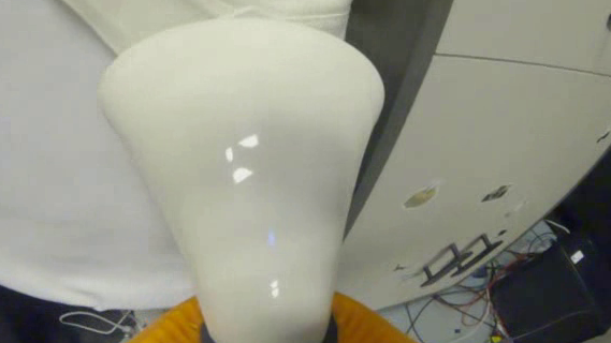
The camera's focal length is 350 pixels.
When point <568, 94> and point <19, 238> are compared by distance to the camera, the closer is point <19, 238>.
From where the picture was taken, the grey cabinet at <527, 78> is about 22.8 cm away.
Taking depth into account, point <4, 147> and the grey cabinet at <527, 78> are 37.2 cm apart.
The z-distance from the camera to point <424, 250> is 50.8 cm.
As the crow flies, point <258, 228> to point <63, 209> is 17.2 cm.
Ranking point <4, 147> and point <222, 219> by depth, the farther comes out as point <4, 147>.
The distance from the camera to point <258, 228> is 11.2 cm.
In this image, the depth of point <63, 209> is roughly 19.8 cm.
